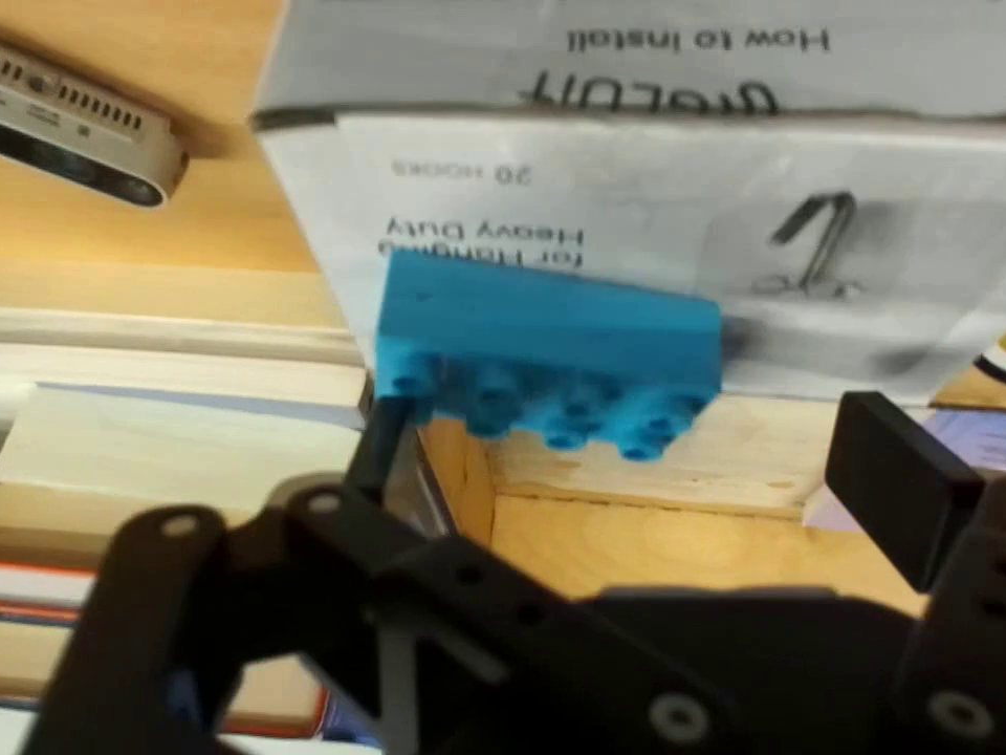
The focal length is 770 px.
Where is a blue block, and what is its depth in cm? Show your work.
Location: (564, 358)
Opposite edges: (378, 332), (719, 389)
Size in the image = sqrt((719 - 378)^2 + (389 - 332)^2) = 346 px
Actual size: about 6.3 cm
Depth = focal length * actual size / size in the image = 770 * 6.3 / 346 = 14.0 cm
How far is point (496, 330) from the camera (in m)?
0.141
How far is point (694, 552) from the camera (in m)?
0.540
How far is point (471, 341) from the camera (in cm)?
14.0
